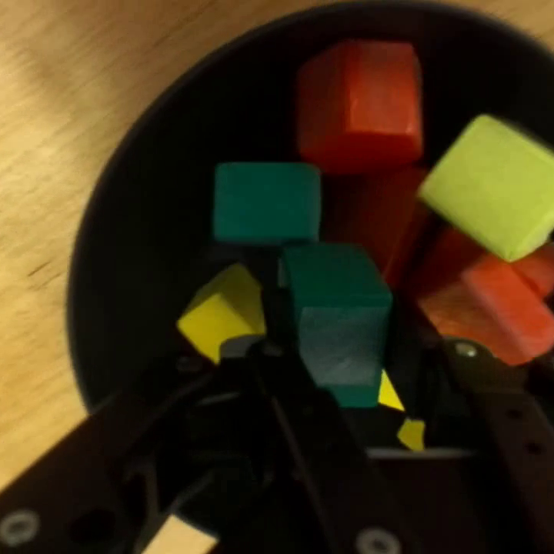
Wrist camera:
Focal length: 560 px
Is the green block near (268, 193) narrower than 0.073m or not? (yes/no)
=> Yes.
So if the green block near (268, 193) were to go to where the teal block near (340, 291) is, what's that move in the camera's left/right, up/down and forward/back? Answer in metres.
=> Right: 0.018m, then down: 0.030m, then back: 0.025m.
